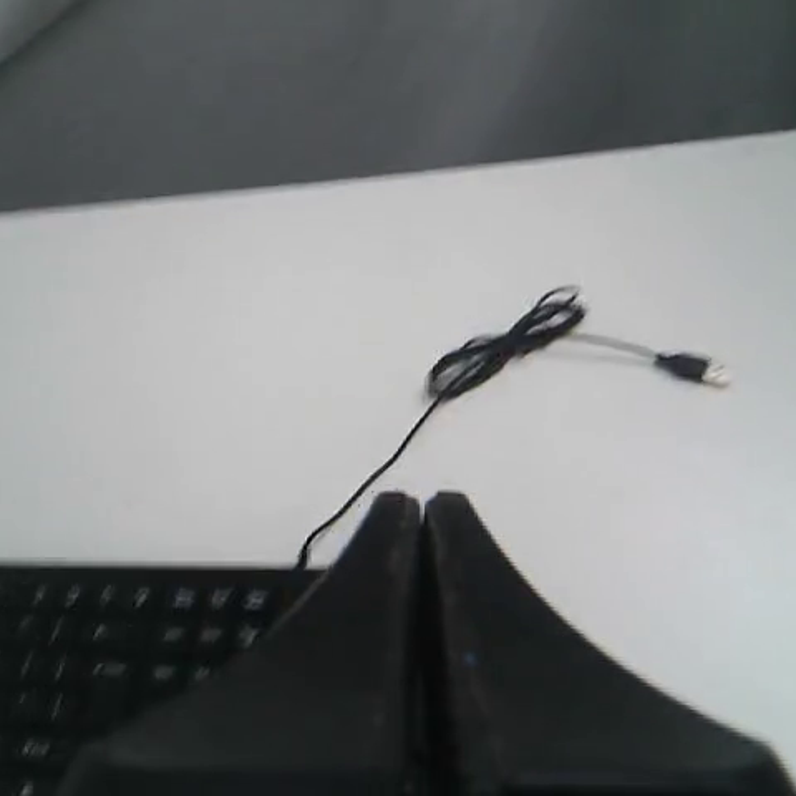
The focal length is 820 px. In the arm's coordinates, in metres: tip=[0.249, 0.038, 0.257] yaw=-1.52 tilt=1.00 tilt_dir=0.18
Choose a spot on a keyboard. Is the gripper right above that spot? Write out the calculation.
Keyboard: at (10, 664)
Going straight down, the gripper lands: below the picture
Gap right in the picture ≈ -0.247 m
Gap up in the picture ≈ 0.077 m
Picture right, in the arm's axes = (cos(yaw), sin(yaw)) = (cos(-1.52), sin(-1.52)) = (0.051, -0.999)
Picture up, in the arm's axes = (-sin(yaw), cos(yaw)) = (0.999, 0.051)
Move = gap right × picture right + gap up × picture up = -0.247 × (0.051, -0.999) + 0.077 × (0.999, 0.051) = (0.064, 0.251) m
Target = tip + move = (0.249, 0.038) + (0.064, 0.251) = (0.313, 0.289) m
Distance to move = √(0.064² + 0.251²) = 0.259 m
Lined up (within 0.02 m)? 0.259 ≥ 0.02, so no
